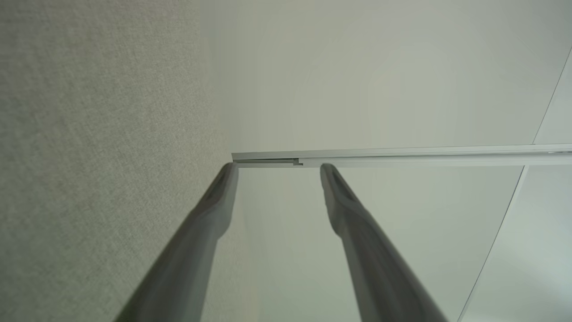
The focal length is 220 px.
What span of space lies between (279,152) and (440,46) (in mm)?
555

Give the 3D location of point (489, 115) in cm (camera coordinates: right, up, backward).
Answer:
(63.1, 11.9, -65.2)

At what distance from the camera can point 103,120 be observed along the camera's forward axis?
148mm

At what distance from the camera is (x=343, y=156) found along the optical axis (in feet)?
2.442

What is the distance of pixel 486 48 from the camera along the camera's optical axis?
57.2cm

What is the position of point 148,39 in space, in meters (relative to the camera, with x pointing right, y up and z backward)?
(-0.125, 0.104, -0.194)

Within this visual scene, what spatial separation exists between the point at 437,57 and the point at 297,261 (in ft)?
3.048

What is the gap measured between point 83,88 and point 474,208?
1062 mm

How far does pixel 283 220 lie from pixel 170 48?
768 millimetres

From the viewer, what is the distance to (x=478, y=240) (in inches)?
32.14

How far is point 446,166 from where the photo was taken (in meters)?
0.728

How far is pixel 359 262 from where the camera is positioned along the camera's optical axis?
63 mm

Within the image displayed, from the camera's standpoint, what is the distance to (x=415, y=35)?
1.865 feet

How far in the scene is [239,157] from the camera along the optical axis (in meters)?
0.770

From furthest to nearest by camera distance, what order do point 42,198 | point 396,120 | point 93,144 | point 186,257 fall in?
1. point 396,120
2. point 93,144
3. point 42,198
4. point 186,257

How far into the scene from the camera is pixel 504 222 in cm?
68.7

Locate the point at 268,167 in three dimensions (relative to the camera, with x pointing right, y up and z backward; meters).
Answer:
(-0.059, -0.048, -0.783)

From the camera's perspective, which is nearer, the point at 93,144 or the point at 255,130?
the point at 93,144

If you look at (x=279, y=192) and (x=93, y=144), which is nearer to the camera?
(x=93, y=144)

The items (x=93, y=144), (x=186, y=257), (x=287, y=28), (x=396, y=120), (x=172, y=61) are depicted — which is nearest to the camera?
(x=186, y=257)

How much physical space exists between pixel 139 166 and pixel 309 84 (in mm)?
546

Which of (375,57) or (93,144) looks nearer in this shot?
(93,144)

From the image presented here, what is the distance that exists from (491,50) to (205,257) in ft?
2.756
